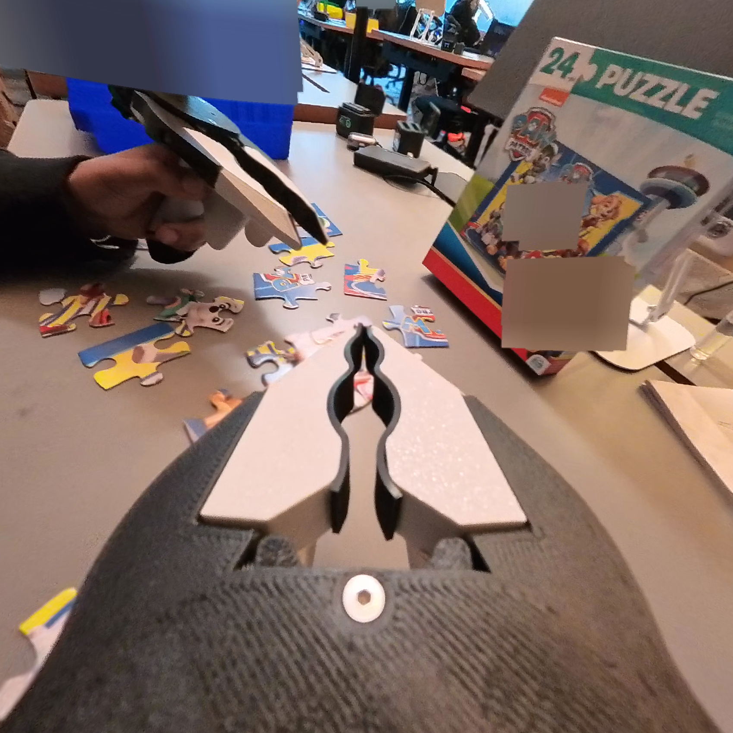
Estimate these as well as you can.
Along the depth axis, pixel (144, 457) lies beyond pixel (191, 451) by 0.126 m.
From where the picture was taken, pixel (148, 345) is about 0.260 m away.
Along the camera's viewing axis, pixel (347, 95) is 0.909 m out.
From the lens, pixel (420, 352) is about 0.311 m away.
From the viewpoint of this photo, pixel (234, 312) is 0.301 m away.
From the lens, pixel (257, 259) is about 0.364 m away.
